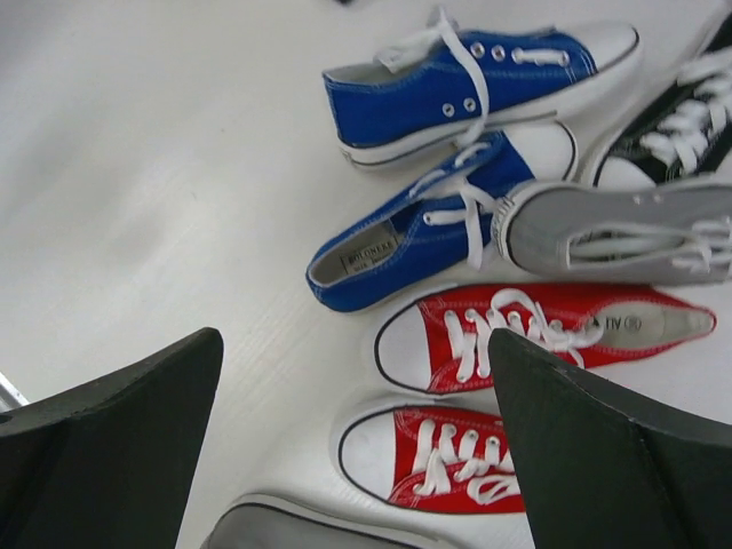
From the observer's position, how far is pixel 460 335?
340mm

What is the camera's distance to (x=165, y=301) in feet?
1.319

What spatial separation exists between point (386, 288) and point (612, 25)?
0.274 m

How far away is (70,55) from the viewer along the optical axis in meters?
0.432

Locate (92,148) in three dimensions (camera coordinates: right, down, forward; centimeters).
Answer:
(-26.0, -12.4, 42.1)

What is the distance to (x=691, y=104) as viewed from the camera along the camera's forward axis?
335mm

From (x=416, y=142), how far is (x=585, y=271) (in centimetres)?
16.2

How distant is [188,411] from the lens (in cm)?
11.9

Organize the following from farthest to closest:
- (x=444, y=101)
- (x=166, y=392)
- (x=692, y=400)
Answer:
1. (x=692, y=400)
2. (x=444, y=101)
3. (x=166, y=392)

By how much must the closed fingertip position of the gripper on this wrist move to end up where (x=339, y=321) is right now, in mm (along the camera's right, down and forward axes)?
(-20, 18, 245)

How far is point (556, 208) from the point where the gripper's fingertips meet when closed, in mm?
194

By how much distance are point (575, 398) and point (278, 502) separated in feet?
1.109

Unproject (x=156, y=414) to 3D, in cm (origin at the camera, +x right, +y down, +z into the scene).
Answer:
(-4.7, 3.1, 10.1)

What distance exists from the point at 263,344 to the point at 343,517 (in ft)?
0.525

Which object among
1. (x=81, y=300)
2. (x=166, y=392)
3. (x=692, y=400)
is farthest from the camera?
(x=81, y=300)

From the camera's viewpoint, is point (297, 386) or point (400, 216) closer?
point (400, 216)

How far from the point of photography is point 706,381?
1.233 ft

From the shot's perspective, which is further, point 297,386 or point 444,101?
point 297,386

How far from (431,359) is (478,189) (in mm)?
134

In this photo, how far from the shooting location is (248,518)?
0.348 metres

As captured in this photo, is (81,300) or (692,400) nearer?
(692,400)

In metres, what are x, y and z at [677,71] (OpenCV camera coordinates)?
(0.244, -0.162, 0.346)

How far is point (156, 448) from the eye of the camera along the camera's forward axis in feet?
0.329

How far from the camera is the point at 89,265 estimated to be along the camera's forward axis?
408mm

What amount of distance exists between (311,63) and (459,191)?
0.201m

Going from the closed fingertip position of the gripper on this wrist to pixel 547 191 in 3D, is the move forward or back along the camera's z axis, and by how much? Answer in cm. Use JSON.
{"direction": "forward", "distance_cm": 14.7}

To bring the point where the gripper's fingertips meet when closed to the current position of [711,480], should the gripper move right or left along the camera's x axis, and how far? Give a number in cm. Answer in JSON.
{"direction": "right", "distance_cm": 4.7}
